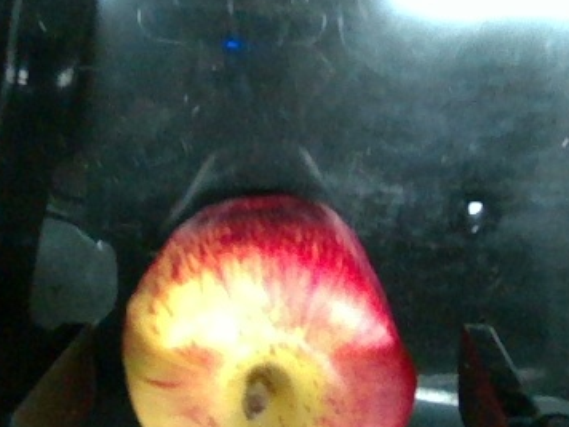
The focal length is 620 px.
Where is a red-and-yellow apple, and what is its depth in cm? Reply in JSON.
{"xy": [270, 351], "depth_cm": 12.9}
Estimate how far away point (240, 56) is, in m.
0.186
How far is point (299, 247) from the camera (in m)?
0.144
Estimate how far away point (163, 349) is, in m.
0.130
